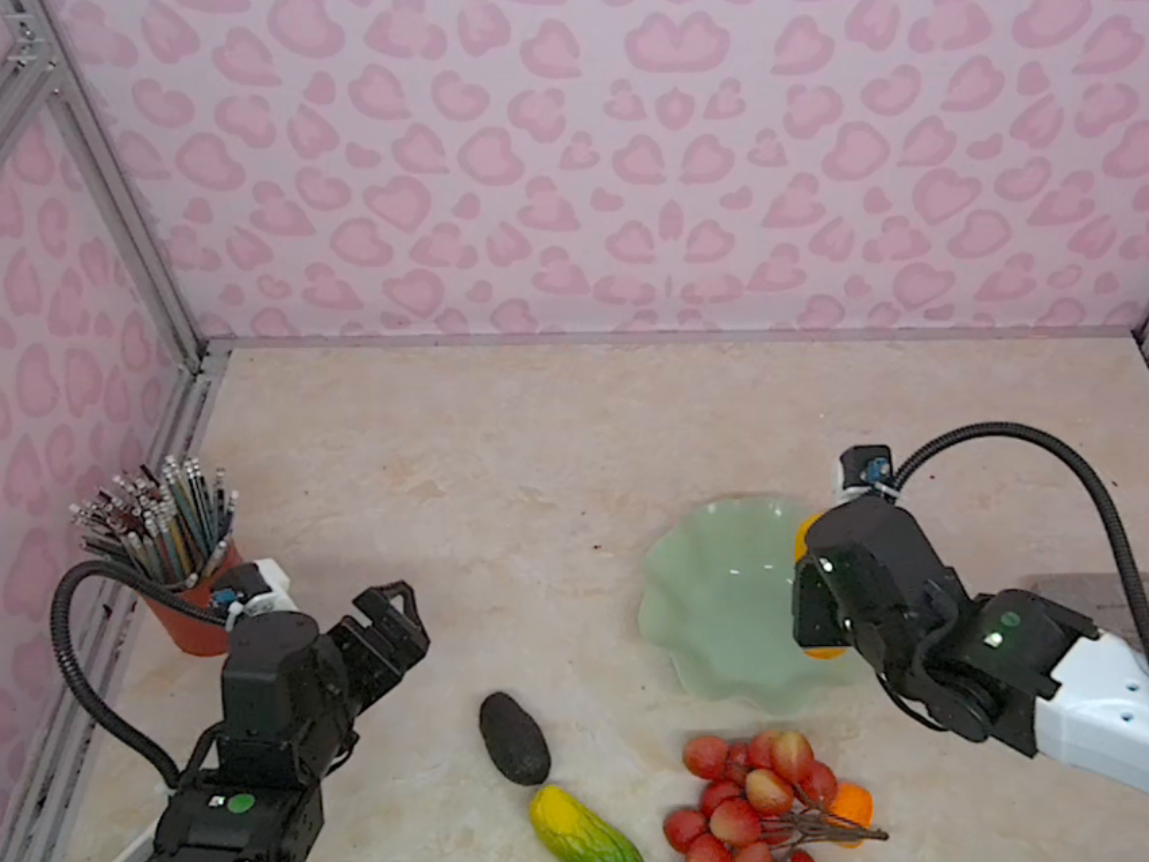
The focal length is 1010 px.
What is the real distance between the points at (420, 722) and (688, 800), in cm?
25.3
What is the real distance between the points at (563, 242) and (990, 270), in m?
0.51
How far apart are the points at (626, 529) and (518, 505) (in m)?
0.12
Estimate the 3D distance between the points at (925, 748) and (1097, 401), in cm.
52.2
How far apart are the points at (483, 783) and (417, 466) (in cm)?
36.8
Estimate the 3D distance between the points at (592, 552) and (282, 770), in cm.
45.8
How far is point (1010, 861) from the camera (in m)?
0.85
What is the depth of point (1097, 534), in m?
0.60
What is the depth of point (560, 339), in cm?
126.4
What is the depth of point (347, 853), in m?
0.86
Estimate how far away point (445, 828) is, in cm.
86.5
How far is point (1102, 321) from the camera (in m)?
1.27
